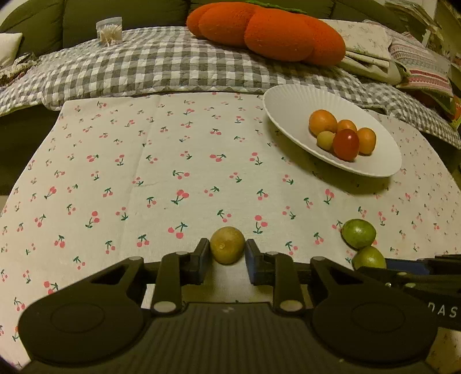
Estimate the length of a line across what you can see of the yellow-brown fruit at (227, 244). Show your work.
True size ≈ 2.9 cm
Endpoints: (221, 227), (234, 263)
Size in pixels = √((234 − 221)² + (263 − 227)²) = 38 px
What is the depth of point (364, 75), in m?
0.484
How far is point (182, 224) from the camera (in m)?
0.180
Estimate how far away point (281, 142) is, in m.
0.262
